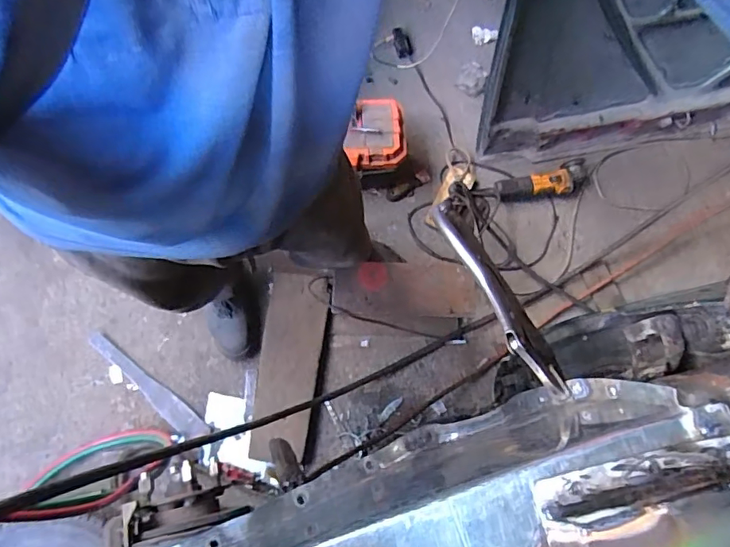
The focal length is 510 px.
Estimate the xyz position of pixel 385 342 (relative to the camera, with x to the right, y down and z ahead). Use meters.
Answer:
(0.055, 0.188, 1.382)

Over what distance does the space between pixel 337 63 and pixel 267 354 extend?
3.579 feet

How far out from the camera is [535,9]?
1.164 m

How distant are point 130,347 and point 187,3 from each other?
129.0 cm

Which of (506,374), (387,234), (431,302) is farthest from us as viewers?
(387,234)

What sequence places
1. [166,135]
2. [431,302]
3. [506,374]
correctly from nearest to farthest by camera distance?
[166,135]
[506,374]
[431,302]

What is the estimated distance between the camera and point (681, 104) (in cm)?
147.2

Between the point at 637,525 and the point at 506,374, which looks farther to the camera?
the point at 506,374

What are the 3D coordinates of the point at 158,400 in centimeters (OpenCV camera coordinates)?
(-54.5, 33.5, 133.6)

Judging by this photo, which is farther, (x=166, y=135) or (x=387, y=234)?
(x=387, y=234)

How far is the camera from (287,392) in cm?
126.9

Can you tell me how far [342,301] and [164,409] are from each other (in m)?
0.580

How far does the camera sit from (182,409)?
132.0cm

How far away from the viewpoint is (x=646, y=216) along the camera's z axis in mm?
1476

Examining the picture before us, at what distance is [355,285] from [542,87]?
76.6cm

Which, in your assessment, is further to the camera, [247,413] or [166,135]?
[247,413]

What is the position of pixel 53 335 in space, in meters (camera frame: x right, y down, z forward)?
(-0.868, 0.174, 1.413)

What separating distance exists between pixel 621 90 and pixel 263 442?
1355mm

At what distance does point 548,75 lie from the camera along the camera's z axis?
133.5 cm

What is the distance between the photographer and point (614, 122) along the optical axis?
4.964ft

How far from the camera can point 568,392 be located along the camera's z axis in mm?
425

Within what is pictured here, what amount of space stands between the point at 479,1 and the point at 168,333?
4.716 feet

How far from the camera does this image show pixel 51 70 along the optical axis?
0.271 m
